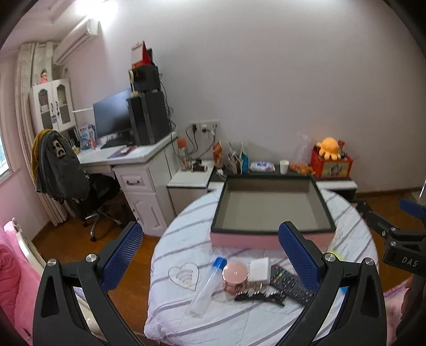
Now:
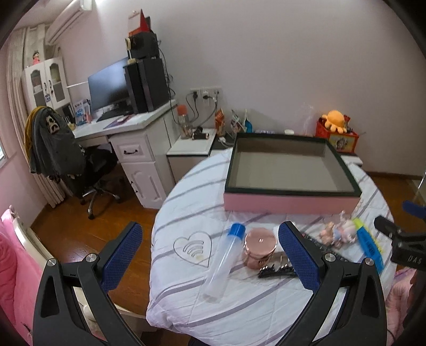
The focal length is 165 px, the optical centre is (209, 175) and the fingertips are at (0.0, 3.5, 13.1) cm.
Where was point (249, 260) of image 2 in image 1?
[227, 287]
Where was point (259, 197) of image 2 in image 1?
[239, 237]
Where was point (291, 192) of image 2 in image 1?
[269, 232]
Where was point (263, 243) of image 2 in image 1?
[238, 275]
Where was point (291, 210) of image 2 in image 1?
[268, 246]
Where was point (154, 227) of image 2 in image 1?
[153, 256]
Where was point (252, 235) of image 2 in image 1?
[229, 269]
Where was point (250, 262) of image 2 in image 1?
[228, 288]
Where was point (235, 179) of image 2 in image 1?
[222, 219]
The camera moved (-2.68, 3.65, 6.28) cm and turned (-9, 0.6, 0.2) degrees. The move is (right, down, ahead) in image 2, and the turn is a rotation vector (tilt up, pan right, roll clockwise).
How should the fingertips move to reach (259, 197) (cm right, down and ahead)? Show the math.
In image 1: (239, 237)
Lens distortion: small
Without the rotation = (239, 237) rotated by (9, -0.6, -0.2) degrees = (236, 209)
Shift in x = 236 − 259 = -23 px
Pixels from centre = 236 − 209 = 27 px
Depth = (focal length × move right − pixels from centre × move ahead) ÷ shift = (165 × (-2.68) − 27 × 6.28) ÷ (-23) = (-442.2 − 169.56) ÷ (-23) = -611.76 ÷ (-23) = 26.6 cm
Right of the camera ≈ 8.5 cm
Down from the camera ≈ 3.8 cm
From the fingertips = (right, down, depth) − fingertips = (8.5, 3.8, 26.6) − (0.0, 3.5, 13.1) = (8.5, 0.3, 13.5) cm
Would the fingertips close on that exact spot? no
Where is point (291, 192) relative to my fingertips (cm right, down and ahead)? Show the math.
In image 1: (269, 232)
Lens distortion: too large to triangulate
Depth by eye ≈ 25.1 cm
Right of the camera ≈ 13.9 cm
Down from the camera ≈ 2.8 cm
From the fingertips = (right, down, depth) − fingertips = (13.9, 2.8, 25.1) − (0.0, 3.5, 13.1) = (13.9, -0.7, 12.0) cm
Would the fingertips close on that exact spot? no
